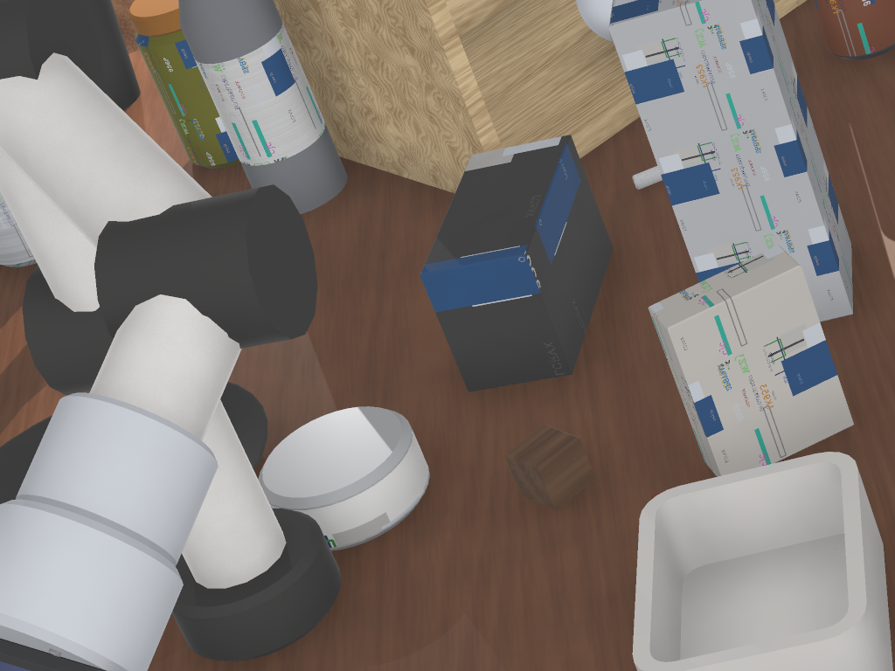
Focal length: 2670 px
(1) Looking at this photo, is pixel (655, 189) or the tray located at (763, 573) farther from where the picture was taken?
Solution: That would be pixel (655, 189).
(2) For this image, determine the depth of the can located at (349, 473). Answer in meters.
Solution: The camera is 1.35 m from the can located at (349, 473).
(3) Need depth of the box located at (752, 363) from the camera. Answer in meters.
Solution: Around 1.26 m.
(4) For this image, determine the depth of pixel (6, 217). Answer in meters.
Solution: I'd estimate 1.76 m.
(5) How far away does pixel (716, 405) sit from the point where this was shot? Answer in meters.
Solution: Maybe 1.27 m.
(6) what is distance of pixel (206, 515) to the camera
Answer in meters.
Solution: Pixel (206, 515) sits about 1.28 m away.
